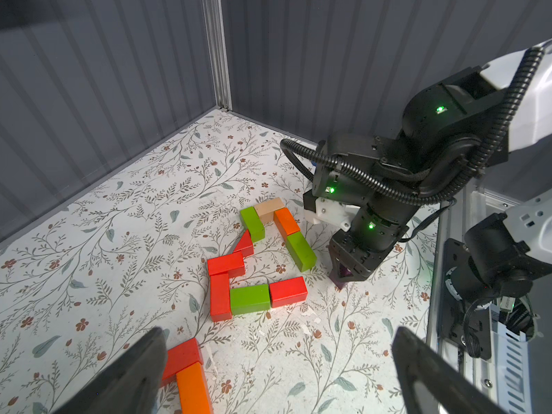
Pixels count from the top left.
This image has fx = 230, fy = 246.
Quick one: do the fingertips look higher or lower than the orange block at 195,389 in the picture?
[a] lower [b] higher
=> b
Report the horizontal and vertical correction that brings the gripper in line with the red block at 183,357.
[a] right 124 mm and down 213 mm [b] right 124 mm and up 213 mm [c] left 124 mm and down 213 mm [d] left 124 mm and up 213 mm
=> c
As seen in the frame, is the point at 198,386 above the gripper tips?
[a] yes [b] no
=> b
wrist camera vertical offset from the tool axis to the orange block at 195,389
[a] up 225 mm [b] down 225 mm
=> b
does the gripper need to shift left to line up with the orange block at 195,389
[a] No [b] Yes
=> b
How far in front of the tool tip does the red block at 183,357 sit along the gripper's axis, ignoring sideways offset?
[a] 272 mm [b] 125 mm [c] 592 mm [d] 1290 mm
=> b
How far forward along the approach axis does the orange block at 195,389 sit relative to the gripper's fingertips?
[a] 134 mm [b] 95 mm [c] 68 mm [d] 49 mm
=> b
